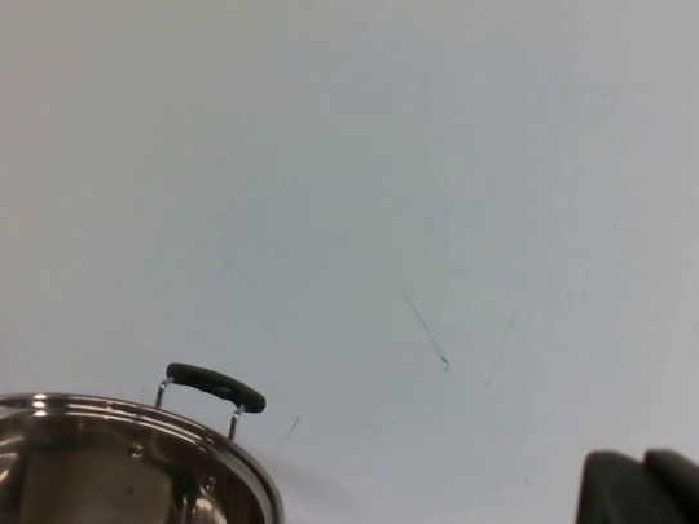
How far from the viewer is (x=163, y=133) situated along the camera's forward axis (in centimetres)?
65.7

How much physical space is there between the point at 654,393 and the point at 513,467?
4.66 inches

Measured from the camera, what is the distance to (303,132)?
2.002 feet

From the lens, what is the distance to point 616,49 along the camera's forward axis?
20.29 inches

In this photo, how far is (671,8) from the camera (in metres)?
0.50

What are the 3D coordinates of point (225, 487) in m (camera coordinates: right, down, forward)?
(-0.080, 0.147, 0.501)

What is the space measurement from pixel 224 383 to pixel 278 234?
139 mm

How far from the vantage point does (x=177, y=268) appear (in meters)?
0.68

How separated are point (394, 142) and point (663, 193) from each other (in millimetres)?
187

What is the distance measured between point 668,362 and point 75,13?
1.786ft

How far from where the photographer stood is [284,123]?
615 mm

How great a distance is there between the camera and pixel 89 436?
51.0 centimetres

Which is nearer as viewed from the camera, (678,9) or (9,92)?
(678,9)

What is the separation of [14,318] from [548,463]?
0.52 meters

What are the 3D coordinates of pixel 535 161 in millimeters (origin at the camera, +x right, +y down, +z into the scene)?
(128, -70, 548)

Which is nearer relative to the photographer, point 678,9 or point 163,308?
point 678,9

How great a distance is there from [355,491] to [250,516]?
202mm

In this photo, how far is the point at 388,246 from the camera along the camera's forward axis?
602 mm

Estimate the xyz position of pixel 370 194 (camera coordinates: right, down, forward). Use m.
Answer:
(0.016, -0.052, 0.599)

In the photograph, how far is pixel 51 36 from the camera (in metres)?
0.68
